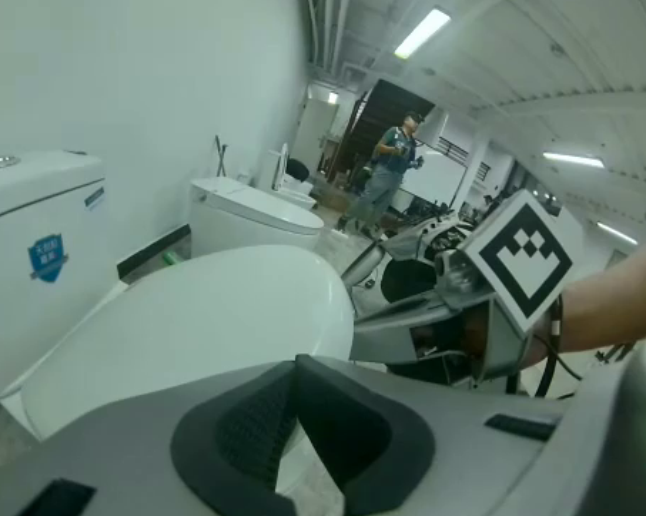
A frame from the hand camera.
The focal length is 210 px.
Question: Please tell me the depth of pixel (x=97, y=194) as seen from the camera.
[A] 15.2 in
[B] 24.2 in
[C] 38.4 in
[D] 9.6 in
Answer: D

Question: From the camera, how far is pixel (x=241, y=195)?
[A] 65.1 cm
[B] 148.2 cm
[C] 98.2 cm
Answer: C

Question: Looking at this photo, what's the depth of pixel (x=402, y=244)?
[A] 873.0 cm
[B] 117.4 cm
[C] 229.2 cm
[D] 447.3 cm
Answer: B

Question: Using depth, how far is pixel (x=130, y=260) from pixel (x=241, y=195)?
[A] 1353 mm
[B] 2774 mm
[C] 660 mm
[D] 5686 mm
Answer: C

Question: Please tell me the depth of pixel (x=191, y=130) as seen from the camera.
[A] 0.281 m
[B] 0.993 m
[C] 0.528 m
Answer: B

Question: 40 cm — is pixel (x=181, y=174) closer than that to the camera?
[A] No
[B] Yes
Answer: A

